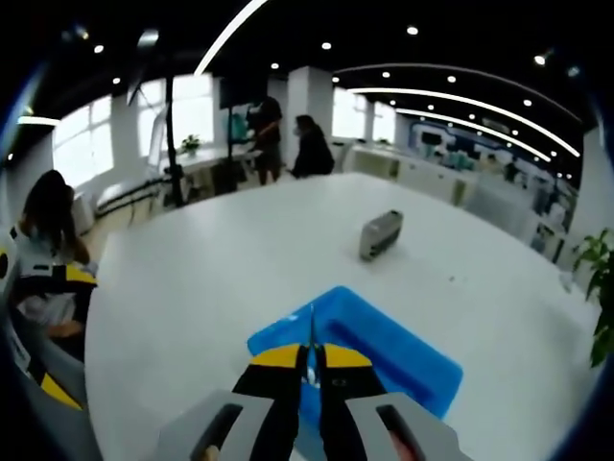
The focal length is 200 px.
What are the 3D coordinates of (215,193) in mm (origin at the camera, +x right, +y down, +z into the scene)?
(-1238, -666, 2412)

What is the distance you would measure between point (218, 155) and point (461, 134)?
5362 mm

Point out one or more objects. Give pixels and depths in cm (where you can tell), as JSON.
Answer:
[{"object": "tweezers", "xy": [312, 331]}, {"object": "container", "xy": [393, 356], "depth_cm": 18.1}]

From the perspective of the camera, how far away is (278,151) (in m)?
2.274

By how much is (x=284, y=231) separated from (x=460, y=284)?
380 mm

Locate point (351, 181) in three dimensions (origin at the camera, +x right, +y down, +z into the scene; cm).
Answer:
(18.6, -27.5, 85.7)

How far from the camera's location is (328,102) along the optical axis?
3187 millimetres

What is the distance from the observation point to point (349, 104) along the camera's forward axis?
4.189 meters

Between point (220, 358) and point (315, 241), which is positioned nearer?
point (220, 358)

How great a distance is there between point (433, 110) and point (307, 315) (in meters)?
6.225

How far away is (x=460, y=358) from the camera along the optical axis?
6.97 inches

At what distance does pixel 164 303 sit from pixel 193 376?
0.133 metres

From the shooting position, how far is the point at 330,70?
279.2cm

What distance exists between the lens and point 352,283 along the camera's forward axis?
0.307 m

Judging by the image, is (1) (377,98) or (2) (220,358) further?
(1) (377,98)

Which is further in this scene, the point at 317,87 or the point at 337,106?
the point at 337,106

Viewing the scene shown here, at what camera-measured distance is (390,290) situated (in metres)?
0.295

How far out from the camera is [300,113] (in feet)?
10.194
